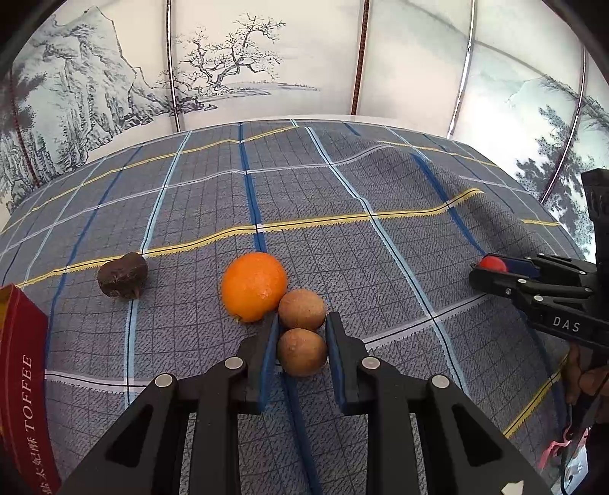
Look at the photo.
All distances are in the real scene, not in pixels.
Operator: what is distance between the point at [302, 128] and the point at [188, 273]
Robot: 27.6 centimetres.
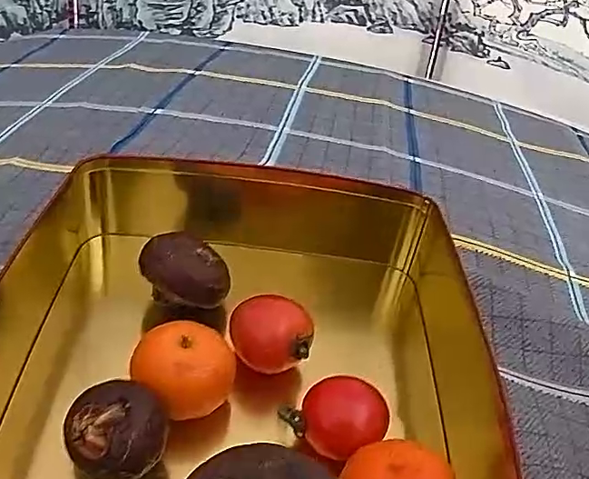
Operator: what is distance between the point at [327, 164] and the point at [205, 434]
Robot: 23.8 centimetres.
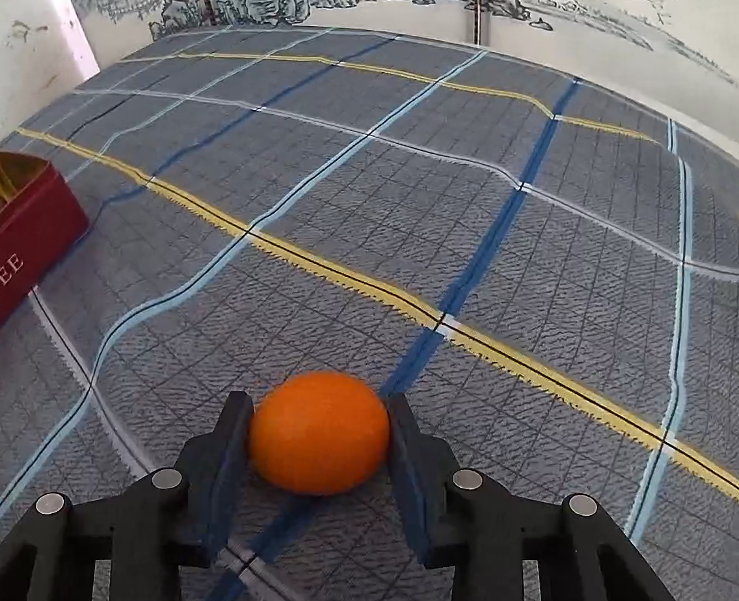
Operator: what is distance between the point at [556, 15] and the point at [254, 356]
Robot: 54.5 centimetres.
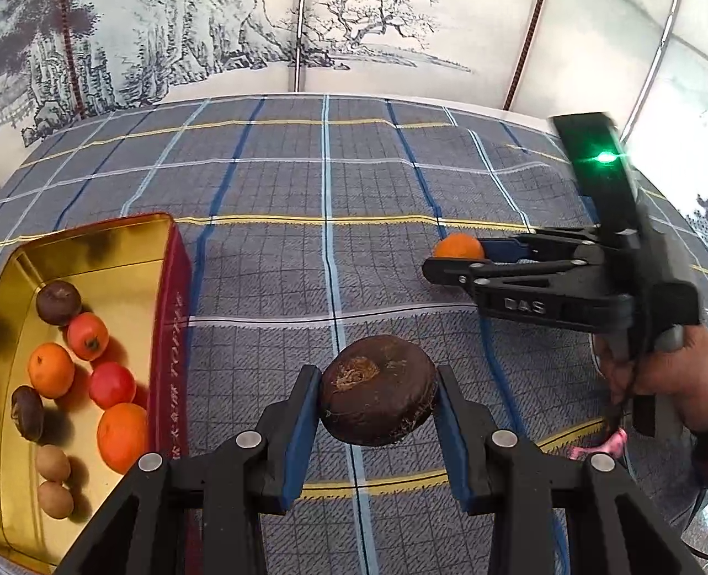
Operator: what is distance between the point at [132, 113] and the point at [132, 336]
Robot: 49.3 centimetres.
